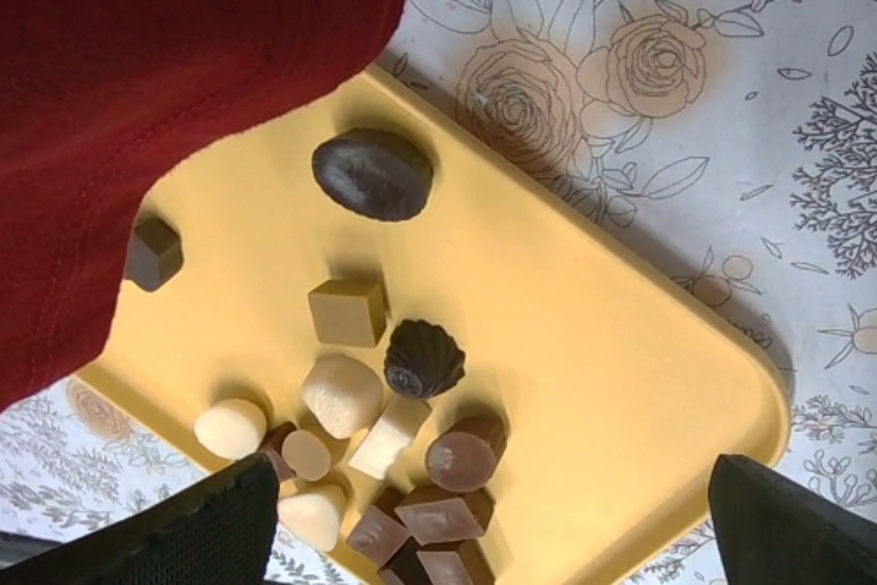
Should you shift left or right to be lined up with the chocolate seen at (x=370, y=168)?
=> left
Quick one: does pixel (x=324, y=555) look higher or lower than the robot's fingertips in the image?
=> lower
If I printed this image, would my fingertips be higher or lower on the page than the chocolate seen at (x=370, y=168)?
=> lower
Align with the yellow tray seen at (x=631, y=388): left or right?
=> right
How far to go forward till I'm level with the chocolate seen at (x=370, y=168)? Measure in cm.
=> 10.6 centimeters
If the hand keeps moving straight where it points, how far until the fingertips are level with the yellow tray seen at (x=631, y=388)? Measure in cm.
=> 7.8 centimeters
